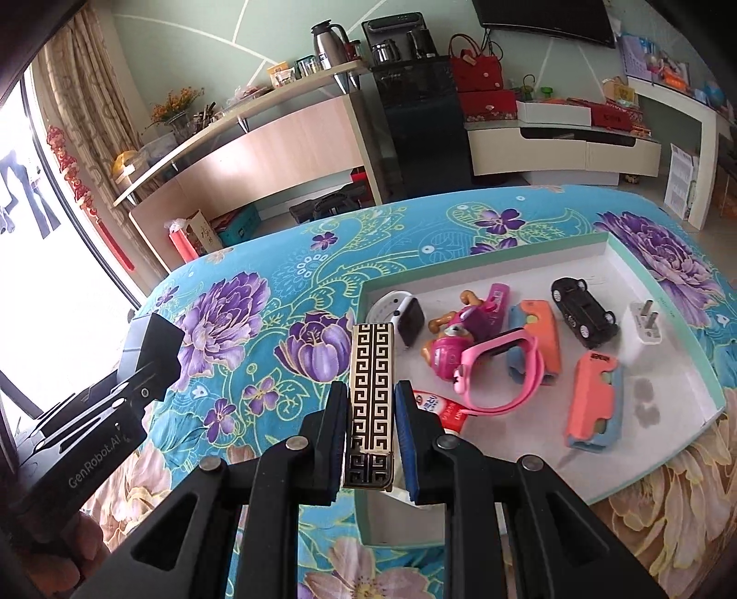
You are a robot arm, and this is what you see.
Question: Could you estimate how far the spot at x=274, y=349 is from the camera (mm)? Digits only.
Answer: 290

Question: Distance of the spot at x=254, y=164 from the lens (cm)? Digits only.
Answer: 129.0

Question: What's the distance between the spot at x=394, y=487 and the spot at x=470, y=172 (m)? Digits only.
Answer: 1.315

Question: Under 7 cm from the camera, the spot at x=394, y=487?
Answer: No.

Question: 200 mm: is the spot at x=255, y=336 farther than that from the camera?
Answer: Yes.

